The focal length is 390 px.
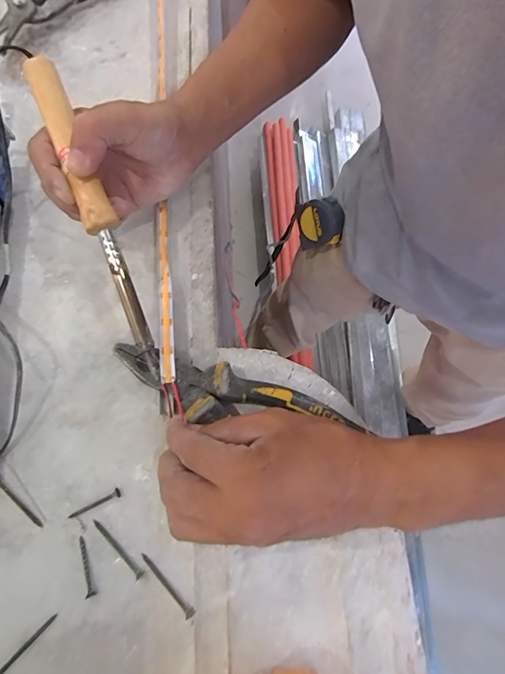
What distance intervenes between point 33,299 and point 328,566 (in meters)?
0.30

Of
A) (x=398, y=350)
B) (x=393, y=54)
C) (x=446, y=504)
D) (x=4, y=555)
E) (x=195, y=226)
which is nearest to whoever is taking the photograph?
(x=446, y=504)

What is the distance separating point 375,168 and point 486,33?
25.7cm

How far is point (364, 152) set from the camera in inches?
18.75

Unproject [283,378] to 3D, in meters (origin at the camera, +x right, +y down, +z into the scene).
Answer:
(0.024, 0.032, 0.297)

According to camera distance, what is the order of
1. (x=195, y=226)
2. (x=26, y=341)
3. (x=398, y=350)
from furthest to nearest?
1. (x=398, y=350)
2. (x=195, y=226)
3. (x=26, y=341)

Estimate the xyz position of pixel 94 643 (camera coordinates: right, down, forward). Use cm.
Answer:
(-9.8, 18.9, 23.8)

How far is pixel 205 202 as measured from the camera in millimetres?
349

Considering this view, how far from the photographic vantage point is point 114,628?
241mm

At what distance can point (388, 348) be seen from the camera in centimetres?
109.9

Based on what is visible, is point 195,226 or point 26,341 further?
point 195,226

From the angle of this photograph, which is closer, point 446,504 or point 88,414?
point 446,504

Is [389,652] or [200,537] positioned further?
[389,652]

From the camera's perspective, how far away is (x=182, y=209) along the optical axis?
1.139 feet

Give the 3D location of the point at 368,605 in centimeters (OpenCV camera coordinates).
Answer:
(7.5, 17.3, 24.9)

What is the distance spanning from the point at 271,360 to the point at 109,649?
0.694 ft

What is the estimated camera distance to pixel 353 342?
110.8cm

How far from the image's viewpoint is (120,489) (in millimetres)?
268

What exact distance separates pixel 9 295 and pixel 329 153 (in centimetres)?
130.7

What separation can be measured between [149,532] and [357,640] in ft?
0.49

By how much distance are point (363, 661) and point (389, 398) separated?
0.85m

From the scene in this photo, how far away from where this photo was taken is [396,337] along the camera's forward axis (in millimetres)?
1119

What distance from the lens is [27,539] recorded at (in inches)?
10.13
